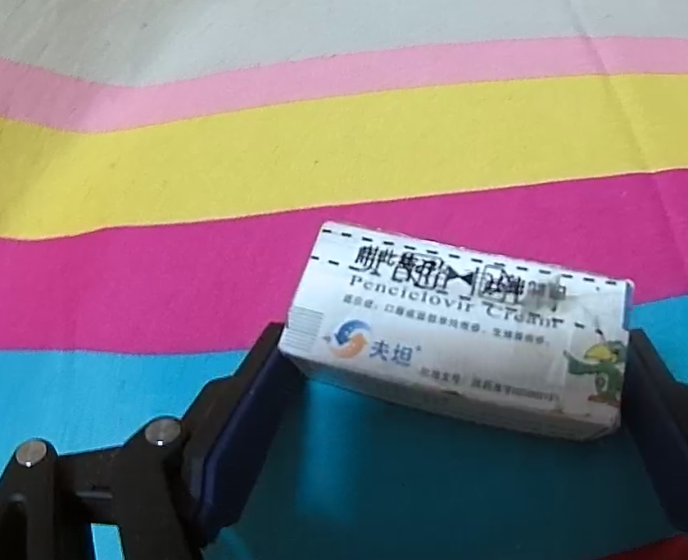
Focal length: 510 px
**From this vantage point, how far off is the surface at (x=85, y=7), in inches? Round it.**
Estimated at 7 inches.

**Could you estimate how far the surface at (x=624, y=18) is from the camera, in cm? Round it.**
About 16 centimeters from the camera.

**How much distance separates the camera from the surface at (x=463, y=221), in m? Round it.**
Close to 0.14 meters.

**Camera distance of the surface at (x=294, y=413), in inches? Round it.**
Looks like 5 inches.

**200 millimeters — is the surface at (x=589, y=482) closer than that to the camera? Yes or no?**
Yes

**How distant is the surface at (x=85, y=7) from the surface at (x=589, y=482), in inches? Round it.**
It comes to 9 inches.

